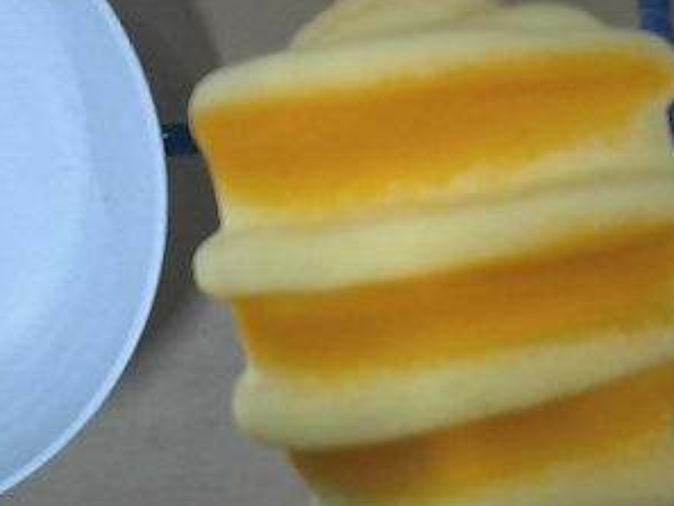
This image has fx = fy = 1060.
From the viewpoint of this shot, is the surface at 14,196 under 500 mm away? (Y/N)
Y

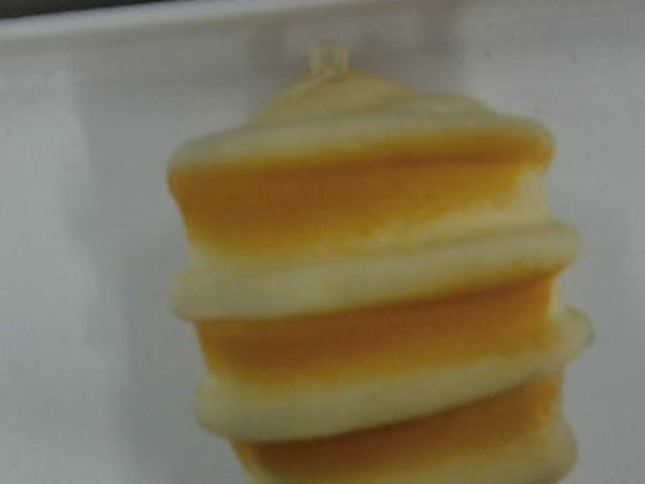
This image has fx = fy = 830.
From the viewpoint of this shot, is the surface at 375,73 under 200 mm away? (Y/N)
Y

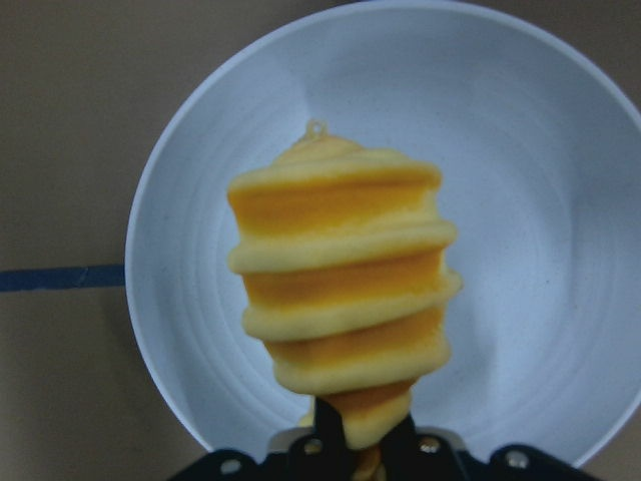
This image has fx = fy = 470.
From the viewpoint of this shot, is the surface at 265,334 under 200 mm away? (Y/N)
Y

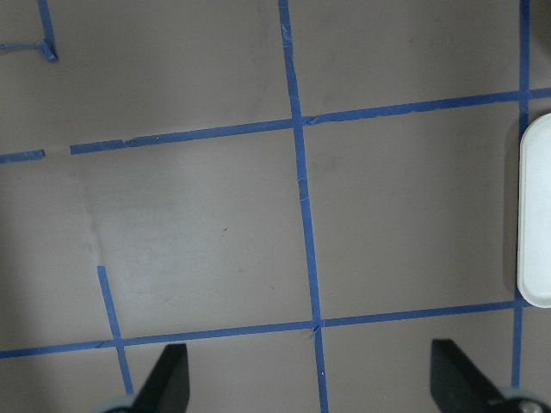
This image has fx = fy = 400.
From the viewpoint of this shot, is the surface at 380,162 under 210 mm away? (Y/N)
N

